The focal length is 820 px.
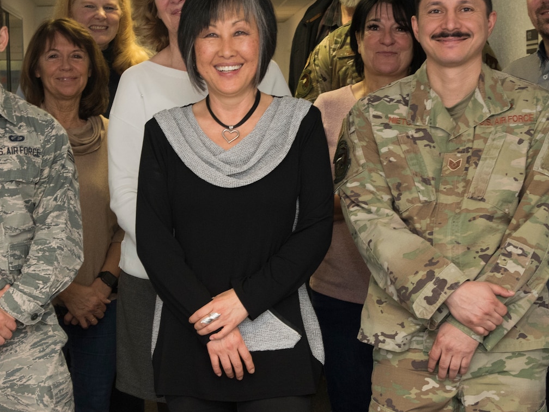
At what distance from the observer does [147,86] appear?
239cm

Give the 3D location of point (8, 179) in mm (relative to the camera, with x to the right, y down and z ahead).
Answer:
(-704, -70, 2138)

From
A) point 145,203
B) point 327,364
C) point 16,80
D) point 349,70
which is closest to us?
point 145,203

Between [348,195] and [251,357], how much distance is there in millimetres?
517

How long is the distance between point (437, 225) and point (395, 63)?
2.87 ft

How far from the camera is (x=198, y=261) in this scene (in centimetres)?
199

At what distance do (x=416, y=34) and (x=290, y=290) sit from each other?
2.67 ft

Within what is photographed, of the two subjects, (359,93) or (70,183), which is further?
(359,93)

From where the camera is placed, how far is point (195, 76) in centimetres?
218

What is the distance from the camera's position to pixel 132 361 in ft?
7.72

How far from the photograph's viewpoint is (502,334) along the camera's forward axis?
205cm

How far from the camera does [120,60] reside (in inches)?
140

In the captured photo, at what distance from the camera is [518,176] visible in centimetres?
211

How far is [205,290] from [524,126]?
903 millimetres

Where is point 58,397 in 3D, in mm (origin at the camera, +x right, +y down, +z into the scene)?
(-571, 505, 2150)

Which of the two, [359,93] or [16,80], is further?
[16,80]

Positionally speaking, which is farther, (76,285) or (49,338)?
(76,285)

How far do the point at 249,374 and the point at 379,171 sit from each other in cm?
64

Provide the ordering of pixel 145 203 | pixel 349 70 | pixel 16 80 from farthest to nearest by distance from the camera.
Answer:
pixel 16 80 → pixel 349 70 → pixel 145 203

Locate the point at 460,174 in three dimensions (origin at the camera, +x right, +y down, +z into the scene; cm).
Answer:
(47, -8, 214)

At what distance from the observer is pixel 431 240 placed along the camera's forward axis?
2.12m

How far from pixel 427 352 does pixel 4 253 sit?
1.11m

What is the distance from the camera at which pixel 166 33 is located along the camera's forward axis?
2665mm
